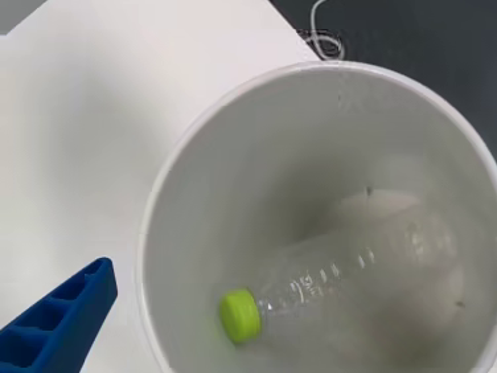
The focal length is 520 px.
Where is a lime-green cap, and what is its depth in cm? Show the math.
Location: (241, 318)
Edge pixels: (232, 291), (247, 338)
Apparent span = sqrt((247 - 232)^2 + (338 - 291)^2) = 49 px
Actual span ≈ 3.1 cm
Depth = focal length * actual span / apparent span = 520 * 3.1 / 49 = 32.9 cm
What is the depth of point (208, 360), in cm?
30.0
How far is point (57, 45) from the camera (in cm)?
69.1
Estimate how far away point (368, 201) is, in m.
0.499
